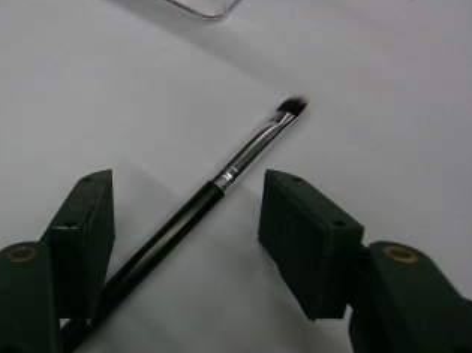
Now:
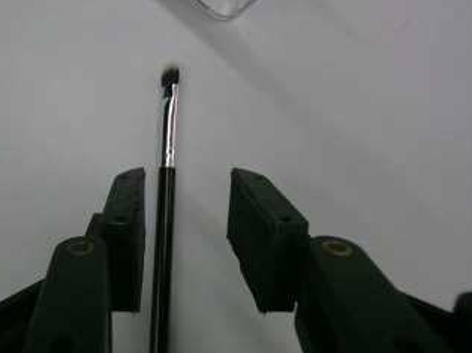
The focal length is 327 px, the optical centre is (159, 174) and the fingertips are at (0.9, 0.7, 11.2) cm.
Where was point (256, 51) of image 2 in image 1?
[258, 47]
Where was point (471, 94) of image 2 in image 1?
out of view
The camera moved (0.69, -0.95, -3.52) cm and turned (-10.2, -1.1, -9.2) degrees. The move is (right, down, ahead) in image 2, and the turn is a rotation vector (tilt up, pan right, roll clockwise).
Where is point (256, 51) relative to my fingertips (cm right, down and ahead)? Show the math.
Same point in image 1: (258, 47)
Lens distortion: small
With the camera's turn undone = (258, 47) rotated by (10.2, 1.1, 9.2) degrees = (300, -6)
Parallax in y = -6 - 51 = -57 px
Pixels from centre = -6 - 174 = -180 px
Depth = (focal length * move down - pixels from centre * move ahead) / parallax = (327 * (-0.95) - (-180) * (-3.52)) / (-57) = (-310.65 - 633.6) / (-57) = -944.25 / (-57) = 16.6 cm
Right of the camera = (x - centre x) * depth / focal length = (256 - 159) * 16.6 / 327 = 4.9 cm
Down from the camera = (y - centre y) * depth / focal length = (51 - 174) * 16.6 / 327 = -6.2 cm
Offset = (right, down, depth) - fingertips = (4.9, -6.2, 16.6) - (0.9, 0.7, 11.2) = (4.0, -6.9, 5.4) cm
Is that point where the fingertips would close? no
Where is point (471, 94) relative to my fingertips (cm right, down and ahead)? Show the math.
Same point in image 1: out of view, so can't triangulate
Depth by eye: about 16.1 cm
Right of the camera: about 15.5 cm
Down from the camera: about -4.0 cm
Offset = (right, down, depth) - fingertips = (15.5, -4.0, 16.1) - (0.9, 0.7, 11.2) = (14.6, -4.7, 4.9) cm
Is that point where the fingertips would close? no
